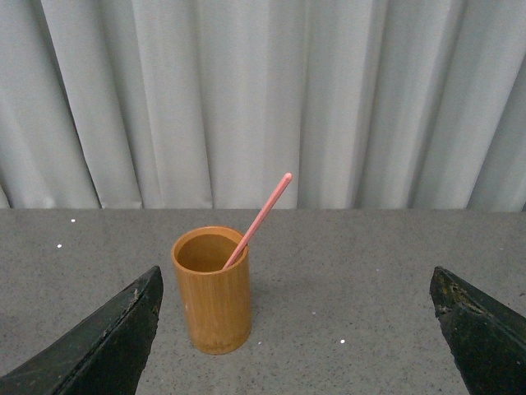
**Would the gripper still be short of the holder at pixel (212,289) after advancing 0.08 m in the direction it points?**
yes

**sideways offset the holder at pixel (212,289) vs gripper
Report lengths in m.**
left 0.059 m

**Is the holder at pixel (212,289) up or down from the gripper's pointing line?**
down

